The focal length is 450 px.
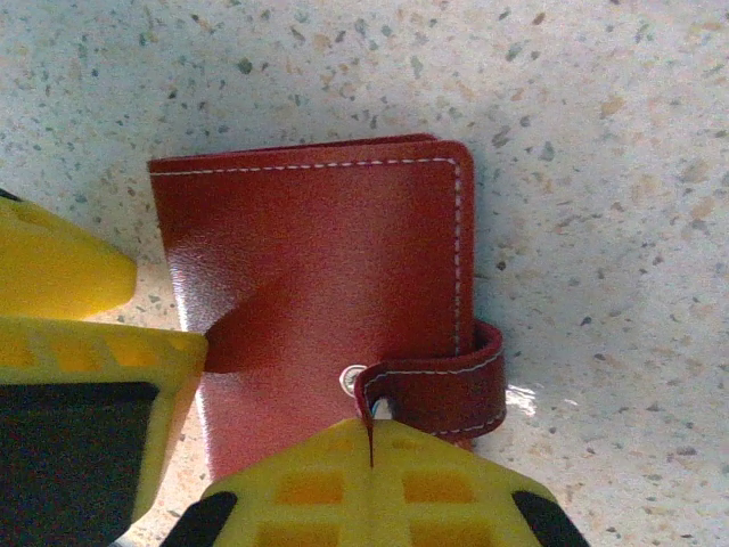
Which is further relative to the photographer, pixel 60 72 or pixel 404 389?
pixel 60 72

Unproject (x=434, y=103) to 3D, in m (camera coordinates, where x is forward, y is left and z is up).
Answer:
(0.095, -0.015, 0.038)

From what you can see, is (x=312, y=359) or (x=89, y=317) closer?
(x=312, y=359)

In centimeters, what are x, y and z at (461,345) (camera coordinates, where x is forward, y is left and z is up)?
(9.4, -2.0, -1.4)

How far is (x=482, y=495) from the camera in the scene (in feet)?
0.206

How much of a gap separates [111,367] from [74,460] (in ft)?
0.052

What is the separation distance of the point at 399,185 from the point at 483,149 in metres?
0.022

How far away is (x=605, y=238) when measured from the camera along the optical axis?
92 millimetres

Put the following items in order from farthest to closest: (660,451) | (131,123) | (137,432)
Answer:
(131,123) → (660,451) → (137,432)

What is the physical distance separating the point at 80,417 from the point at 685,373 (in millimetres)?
116

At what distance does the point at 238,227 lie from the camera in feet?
0.326

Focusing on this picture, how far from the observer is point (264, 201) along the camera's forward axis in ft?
0.314

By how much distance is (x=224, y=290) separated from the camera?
106 millimetres

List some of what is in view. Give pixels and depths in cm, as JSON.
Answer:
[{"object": "red cover", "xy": [319, 251], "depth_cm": 9.6}]

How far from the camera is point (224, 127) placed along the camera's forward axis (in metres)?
0.113

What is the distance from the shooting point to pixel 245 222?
0.099 meters

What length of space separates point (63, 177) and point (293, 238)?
90 millimetres

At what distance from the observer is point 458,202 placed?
86 millimetres
